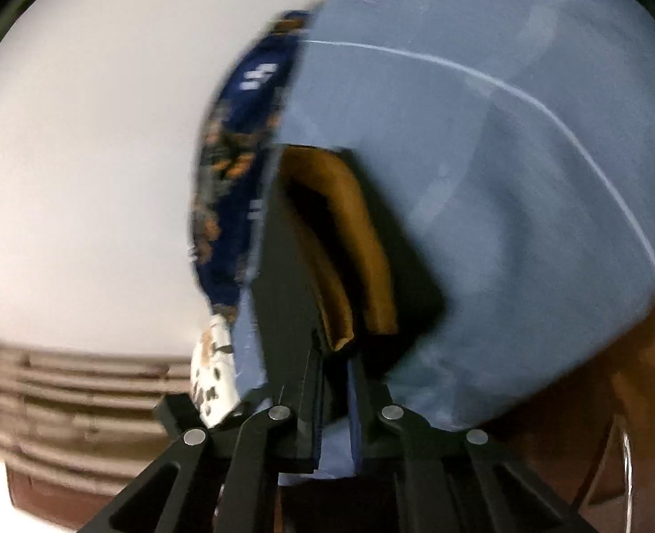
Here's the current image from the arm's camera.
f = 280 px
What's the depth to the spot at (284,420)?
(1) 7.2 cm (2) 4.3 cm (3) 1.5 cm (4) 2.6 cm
1
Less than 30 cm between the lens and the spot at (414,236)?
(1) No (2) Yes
2
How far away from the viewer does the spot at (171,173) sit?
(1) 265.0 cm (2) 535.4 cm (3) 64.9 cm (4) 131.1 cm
3
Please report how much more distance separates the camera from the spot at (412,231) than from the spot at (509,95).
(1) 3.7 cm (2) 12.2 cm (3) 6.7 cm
3
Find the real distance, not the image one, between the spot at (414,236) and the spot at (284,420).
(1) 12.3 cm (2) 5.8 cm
1
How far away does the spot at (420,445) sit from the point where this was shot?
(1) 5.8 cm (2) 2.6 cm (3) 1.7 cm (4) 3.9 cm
1
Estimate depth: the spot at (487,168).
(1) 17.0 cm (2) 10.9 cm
2
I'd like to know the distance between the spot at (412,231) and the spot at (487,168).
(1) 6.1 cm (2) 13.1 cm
1
